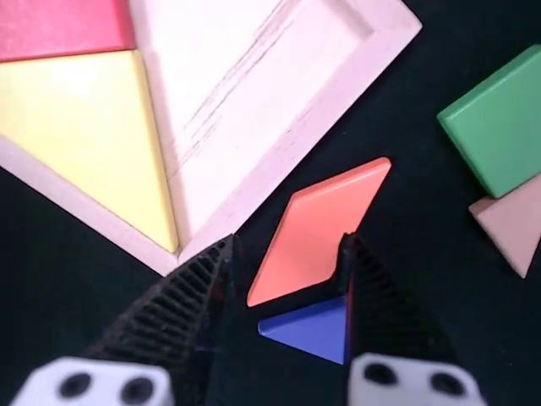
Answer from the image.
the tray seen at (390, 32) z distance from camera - 0.12 m
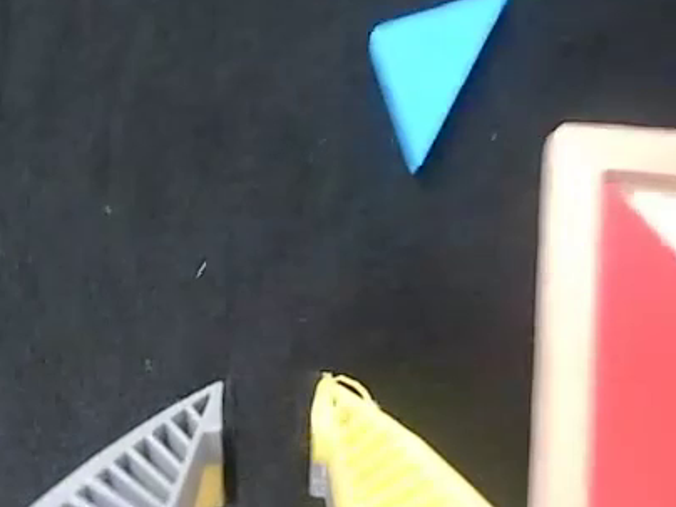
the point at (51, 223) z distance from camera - 0.18 m
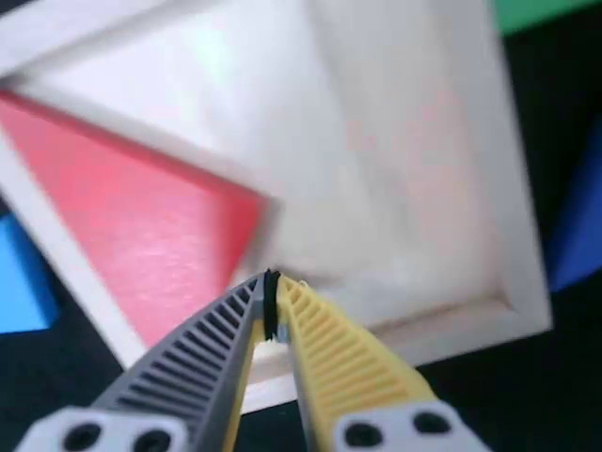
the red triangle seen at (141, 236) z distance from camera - 0.12 m
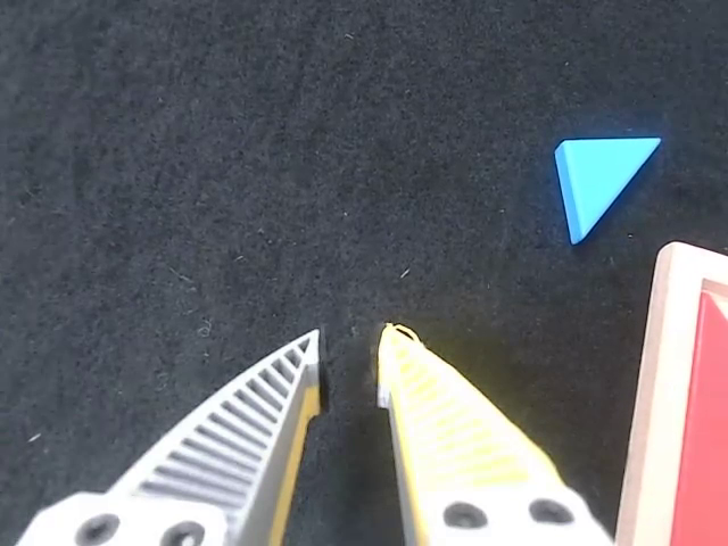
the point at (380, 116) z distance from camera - 0.18 m
